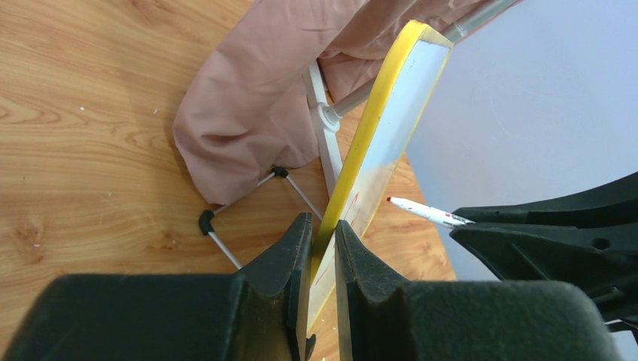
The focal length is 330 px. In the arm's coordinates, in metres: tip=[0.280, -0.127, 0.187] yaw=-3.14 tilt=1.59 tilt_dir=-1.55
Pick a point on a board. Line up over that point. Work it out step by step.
Board: pixel (415, 43)
Going straight down, the gripper lands at: (323, 224)
Offset right in the picture ≈ -0.031 m (as if seen from straight overhead; perspective puts the point's pixel right of the landing spot)
Offset up in the picture ≈ 0.026 m
Picture right, in the arm's axes = (cos(yaw), sin(yaw)) = (cos(-3.14), sin(-3.14)) = (-1.000, -0.002)
Picture up, in the arm's axes = (-sin(yaw), cos(yaw)) = (0.002, -1.000)
Move = offset right × picture right + offset up × picture up = -0.031 × (-1.000, -0.002) + 0.026 × (0.002, -1.000) = (0.031, -0.026) m
Target = tip + move = (0.280, -0.127) + (0.031, -0.026) = (0.311, -0.153) m
Length of the move = √(0.031² + (-0.026)²) = 0.040 m
Lined up before moving (within 0.02 m)? 0.040 ≥ 0.02, so no
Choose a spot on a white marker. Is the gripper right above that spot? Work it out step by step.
White marker: pixel (439, 217)
Going straight down, the gripper lands at: (323, 224)
Offset right in the picture ≈ 0.094 m
Offset up in the picture ≈ 0.044 m
Picture right, in the arm's axes = (cos(yaw), sin(yaw)) = (cos(-3.14), sin(-3.14)) = (-1.000, -0.002)
Picture up, in the arm's axes = (-sin(yaw), cos(yaw)) = (0.002, -1.000)
Move = offset right × picture right + offset up × picture up = 0.094 × (-1.000, -0.002) + 0.044 × (0.002, -1.000) = (-0.094, -0.044) m
Target = tip + move = (0.280, -0.127) + (-0.094, -0.044) = (0.186, -0.171) m
Length of the move = √((-0.094)² + (-0.044)²) = 0.104 m
Lined up (within 0.02 m)? 0.104 ≥ 0.02, so no
